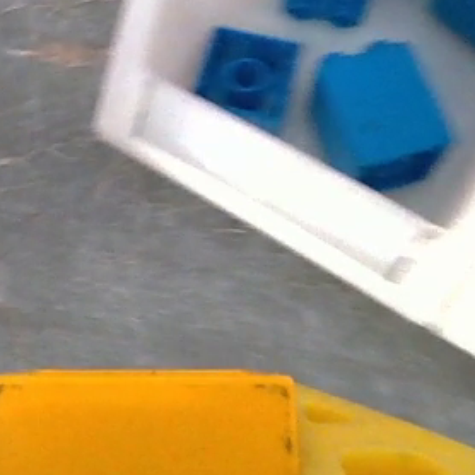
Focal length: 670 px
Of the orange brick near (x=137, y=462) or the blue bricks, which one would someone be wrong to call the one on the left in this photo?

the blue bricks

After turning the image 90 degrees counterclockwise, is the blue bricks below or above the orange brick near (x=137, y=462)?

above

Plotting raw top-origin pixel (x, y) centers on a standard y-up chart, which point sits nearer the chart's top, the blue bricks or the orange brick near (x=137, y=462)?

the orange brick

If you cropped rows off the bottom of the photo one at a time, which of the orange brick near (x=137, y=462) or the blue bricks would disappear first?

the orange brick

